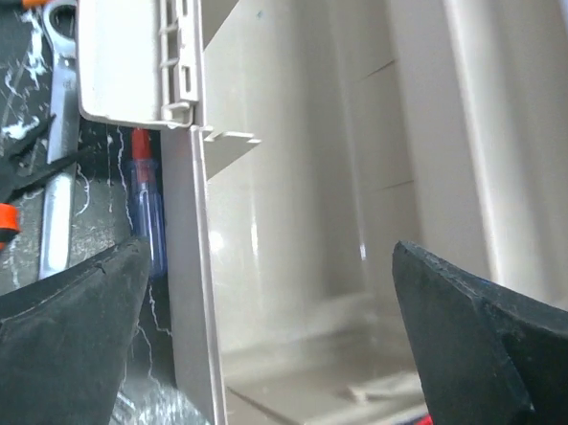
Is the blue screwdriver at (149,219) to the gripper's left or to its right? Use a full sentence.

Compared with the jaws, the blue screwdriver at (149,219) is off to the left.

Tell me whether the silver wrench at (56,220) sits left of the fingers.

yes

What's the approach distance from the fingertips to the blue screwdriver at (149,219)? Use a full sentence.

Measured along the approach axis, the fingertips are short of the blue screwdriver at (149,219) by 8.6 centimetres.

